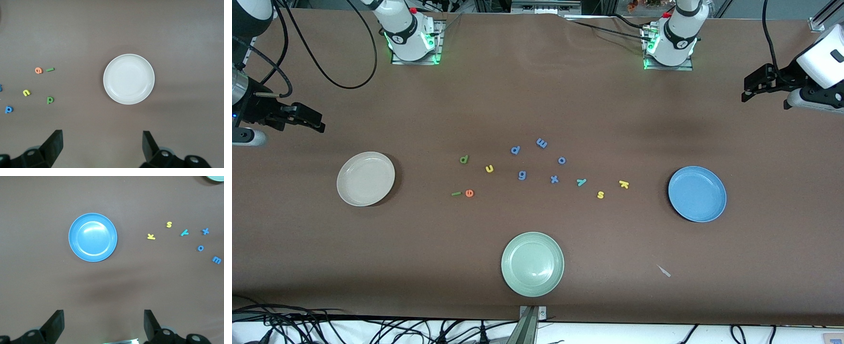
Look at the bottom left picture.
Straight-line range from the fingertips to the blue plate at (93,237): forty-four centimetres.
